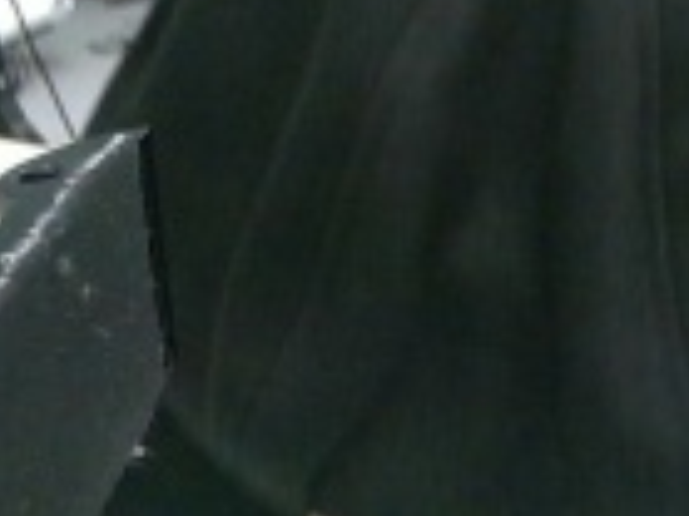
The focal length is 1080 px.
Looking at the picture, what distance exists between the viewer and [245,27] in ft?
0.685

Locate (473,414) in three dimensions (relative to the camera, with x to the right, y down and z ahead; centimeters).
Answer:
(2.3, 2.7, 19.1)

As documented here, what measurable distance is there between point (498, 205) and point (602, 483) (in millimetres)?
50

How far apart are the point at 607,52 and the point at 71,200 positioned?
0.115m

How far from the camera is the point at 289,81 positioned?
0.204 m

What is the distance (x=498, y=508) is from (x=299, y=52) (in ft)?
0.296

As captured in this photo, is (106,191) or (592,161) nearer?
(106,191)

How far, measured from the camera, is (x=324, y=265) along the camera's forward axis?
0.641 feet

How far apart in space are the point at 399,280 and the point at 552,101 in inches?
1.62

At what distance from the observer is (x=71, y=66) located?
2456 millimetres

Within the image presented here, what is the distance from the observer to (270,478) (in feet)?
0.673

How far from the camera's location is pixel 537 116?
184 millimetres

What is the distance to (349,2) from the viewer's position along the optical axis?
0.194 meters

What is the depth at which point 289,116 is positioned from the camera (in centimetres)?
20.1

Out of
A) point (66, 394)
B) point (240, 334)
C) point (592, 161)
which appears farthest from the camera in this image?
point (240, 334)

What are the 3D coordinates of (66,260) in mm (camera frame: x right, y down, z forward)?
(-21, 0, 86)

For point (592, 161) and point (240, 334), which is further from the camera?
point (240, 334)
